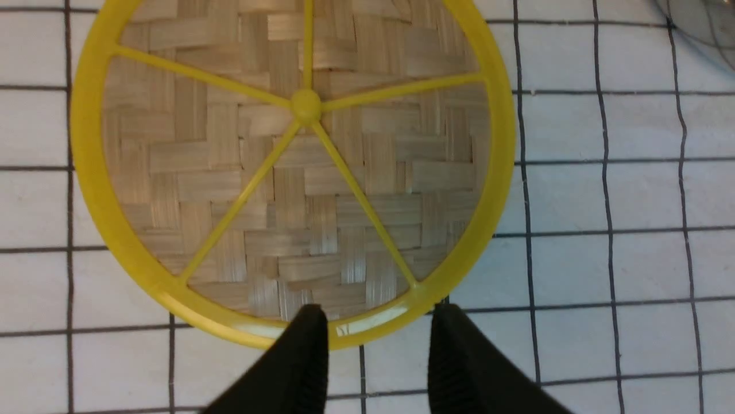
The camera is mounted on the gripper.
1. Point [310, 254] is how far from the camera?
Estimated at 23.4 centimetres.
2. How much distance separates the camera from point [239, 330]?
About 22.7 centimetres.
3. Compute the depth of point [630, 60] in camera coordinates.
Depth: 29.5 centimetres.
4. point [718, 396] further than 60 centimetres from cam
no
